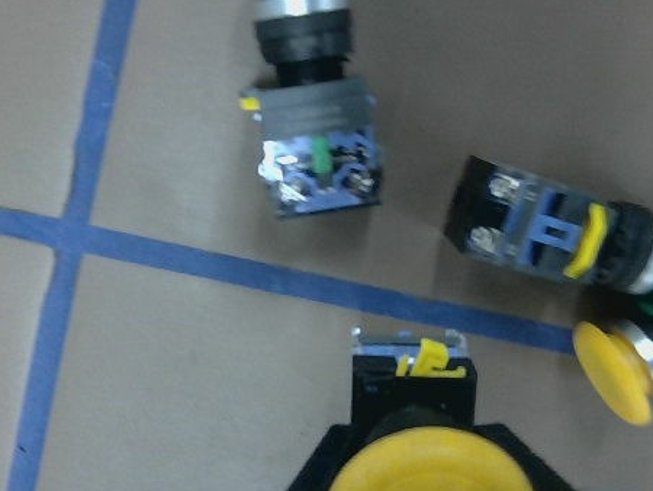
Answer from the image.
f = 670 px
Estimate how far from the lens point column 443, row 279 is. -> 9.5 inches
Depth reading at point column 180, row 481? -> 10.0 inches
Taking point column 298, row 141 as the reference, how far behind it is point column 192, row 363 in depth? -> 1.8 inches
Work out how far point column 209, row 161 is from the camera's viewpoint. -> 9.0 inches
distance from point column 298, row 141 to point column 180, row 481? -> 5.4 inches
